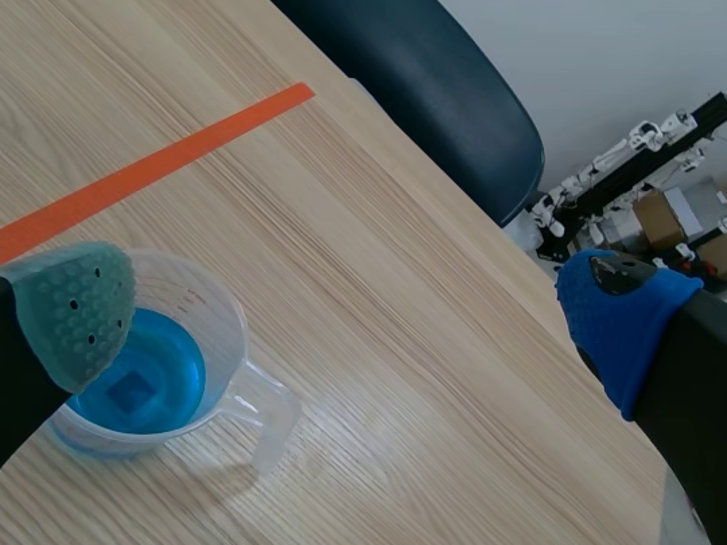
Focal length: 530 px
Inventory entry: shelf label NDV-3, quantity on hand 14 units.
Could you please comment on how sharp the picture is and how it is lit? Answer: The scene is evenly lit and reasonably clear, though the image is a little soft.
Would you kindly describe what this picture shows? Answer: A gripper with one green and one blue fingertip is over a wood-grain table holding a clear measuring cup of blue liquid and an orange strip, with a dark chair and some equipment beyond the table.
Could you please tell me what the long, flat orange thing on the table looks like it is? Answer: It looks like a strip of orange tape stuck to the tabletop.
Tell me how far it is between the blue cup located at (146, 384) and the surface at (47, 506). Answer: The straight-line distance between the blue cup located at (146, 384) and the surface at (47, 506) is 7.1 centimetres.
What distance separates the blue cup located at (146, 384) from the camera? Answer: The camera's distance to the blue cup located at (146, 384) comes out to 30.1 centimetres.
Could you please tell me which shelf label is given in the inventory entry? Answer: NDV-3
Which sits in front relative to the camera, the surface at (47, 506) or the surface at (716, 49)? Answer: Between the surface at (47, 506) and the surface at (716, 49), the lens is nearest to the surface at (47, 506).
